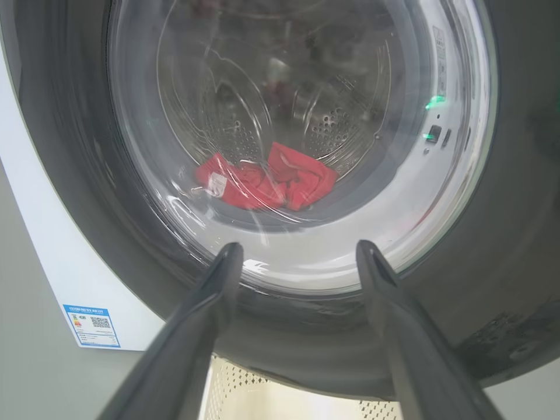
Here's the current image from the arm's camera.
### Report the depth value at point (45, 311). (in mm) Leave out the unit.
562

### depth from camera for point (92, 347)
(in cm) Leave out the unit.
47.4

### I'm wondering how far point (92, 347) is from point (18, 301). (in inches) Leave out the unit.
9.4

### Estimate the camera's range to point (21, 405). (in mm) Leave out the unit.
430

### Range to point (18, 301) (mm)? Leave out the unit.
574

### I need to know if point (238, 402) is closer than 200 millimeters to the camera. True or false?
false

